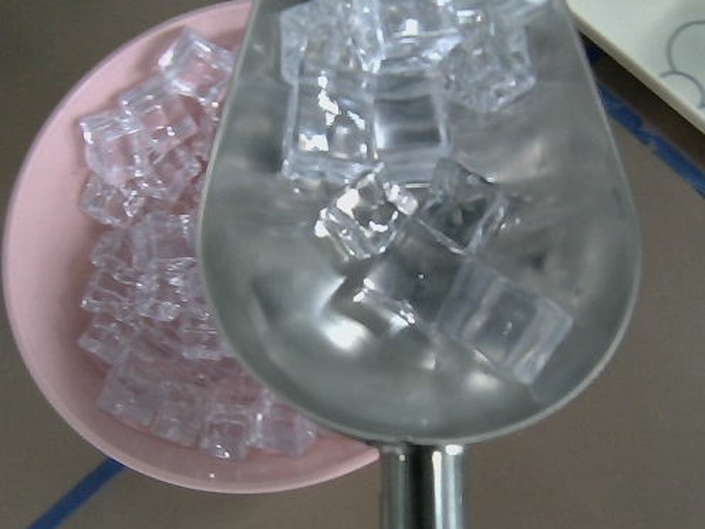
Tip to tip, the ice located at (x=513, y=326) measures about 3 cm.
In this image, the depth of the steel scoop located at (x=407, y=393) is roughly 14 cm.
